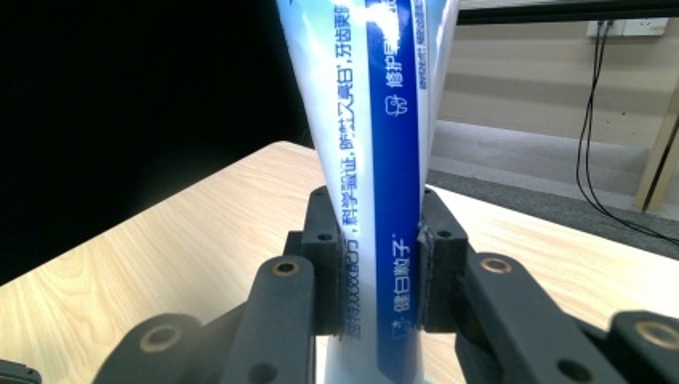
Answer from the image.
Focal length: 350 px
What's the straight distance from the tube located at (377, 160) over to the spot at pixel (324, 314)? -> 3.8 centimeters
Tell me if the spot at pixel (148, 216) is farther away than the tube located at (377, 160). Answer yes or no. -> yes
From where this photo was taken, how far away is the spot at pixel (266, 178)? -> 51.5 centimeters
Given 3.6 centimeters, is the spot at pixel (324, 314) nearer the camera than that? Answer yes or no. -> no
